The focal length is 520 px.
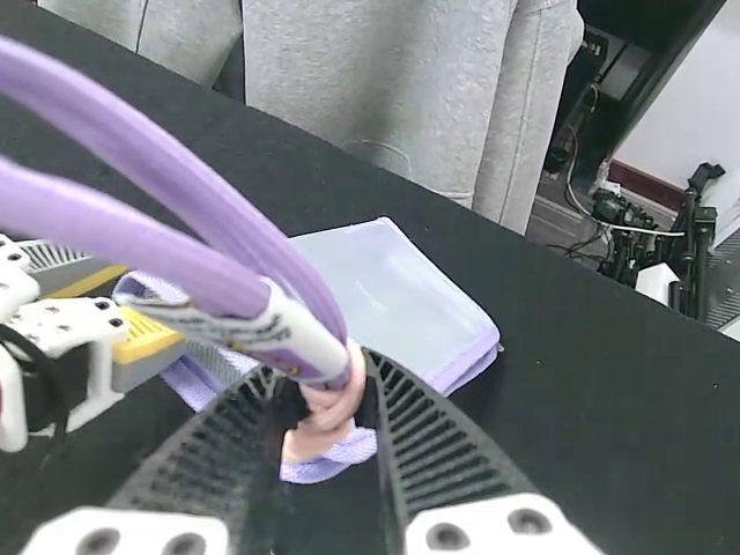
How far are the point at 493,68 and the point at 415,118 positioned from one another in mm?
112

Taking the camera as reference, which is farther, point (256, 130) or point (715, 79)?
point (715, 79)

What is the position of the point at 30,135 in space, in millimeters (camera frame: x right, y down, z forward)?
(-237, -97, 376)

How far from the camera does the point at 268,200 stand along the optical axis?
37.9cm

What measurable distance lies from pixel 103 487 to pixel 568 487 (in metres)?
0.250

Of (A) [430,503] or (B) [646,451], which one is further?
(B) [646,451]

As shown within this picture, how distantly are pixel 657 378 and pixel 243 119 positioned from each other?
0.349m

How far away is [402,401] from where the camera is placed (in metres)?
0.106

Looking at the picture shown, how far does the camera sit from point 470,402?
12.53 inches

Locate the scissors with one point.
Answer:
(175, 235)

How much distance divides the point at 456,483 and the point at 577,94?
4.961ft

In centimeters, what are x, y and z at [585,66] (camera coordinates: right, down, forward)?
(56.5, -52.4, 134.4)

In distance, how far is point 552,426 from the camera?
12.54 inches

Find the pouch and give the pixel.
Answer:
(399, 295)

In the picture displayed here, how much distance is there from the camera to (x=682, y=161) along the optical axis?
5.052ft

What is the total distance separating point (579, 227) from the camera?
1.465 m

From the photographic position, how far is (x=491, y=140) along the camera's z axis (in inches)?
23.46

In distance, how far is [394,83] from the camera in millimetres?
614

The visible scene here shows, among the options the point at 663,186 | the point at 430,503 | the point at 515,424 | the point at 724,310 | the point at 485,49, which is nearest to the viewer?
the point at 430,503
